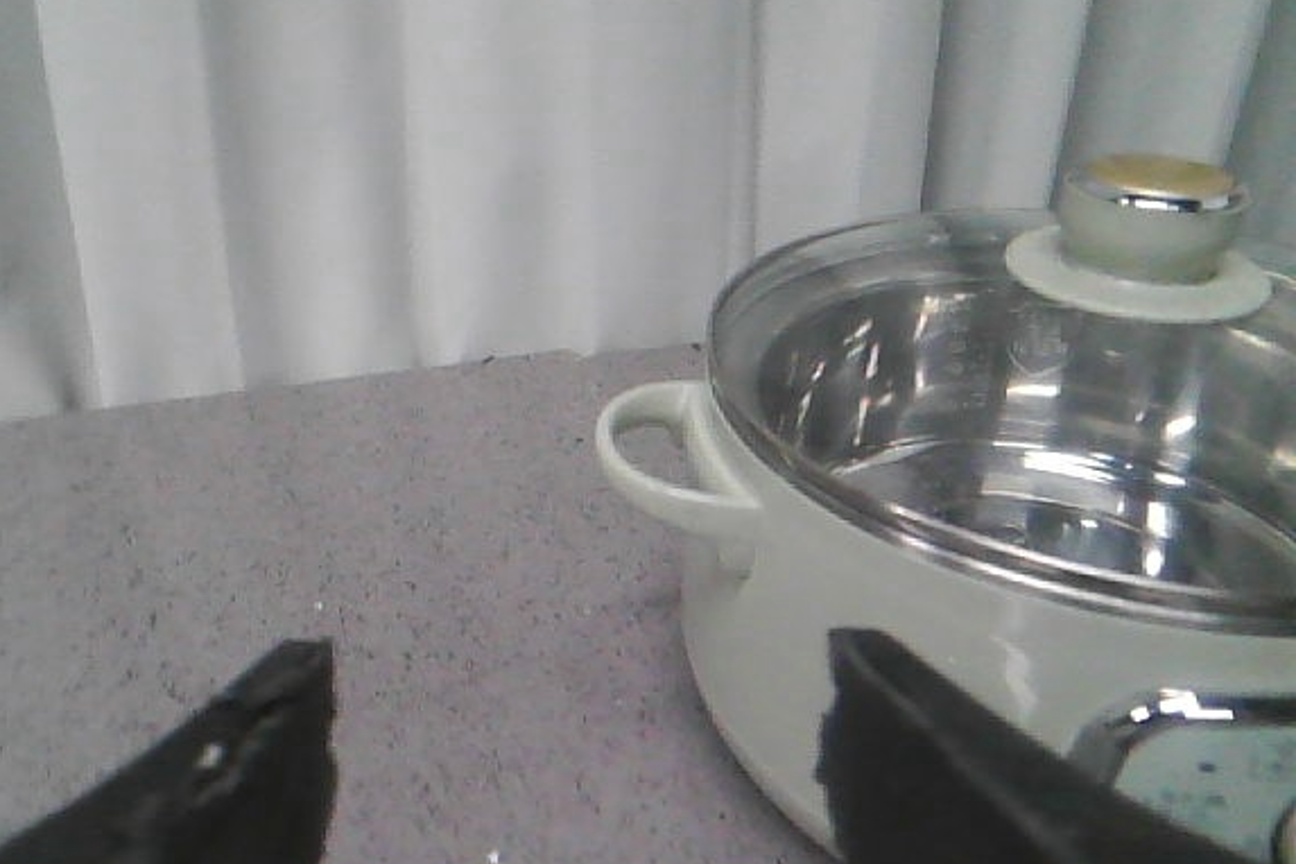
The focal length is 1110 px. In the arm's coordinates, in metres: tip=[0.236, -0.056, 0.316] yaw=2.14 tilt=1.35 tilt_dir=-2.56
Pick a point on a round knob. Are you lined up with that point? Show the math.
Round knob: pixel (1143, 216)
Spot straight below the gripper: below the picture
Gap right in the picture ≈ 0.152 m
Gap up in the picture ≈ 0.204 m
Picture right, in the arm's axes = (cos(yaw), sin(yaw)) = (cos(2.14), sin(2.14)) = (-0.539, 0.842)
Picture up, in the arm's axes = (-sin(yaw), cos(yaw)) = (-0.842, -0.539)
Move = gap right × picture right + gap up × picture up = 0.152 × (-0.539, 0.842) + 0.204 × (-0.842, -0.539) = (-0.254, 0.018) m
Target = tip + move = (0.236, -0.056) + (-0.254, 0.018) = (-0.018, -0.038) m
Distance to move = √((-0.254)² + 0.018²) = 0.255 m
Lined up (within 0.02 m)? 0.255 ≥ 0.02, so no
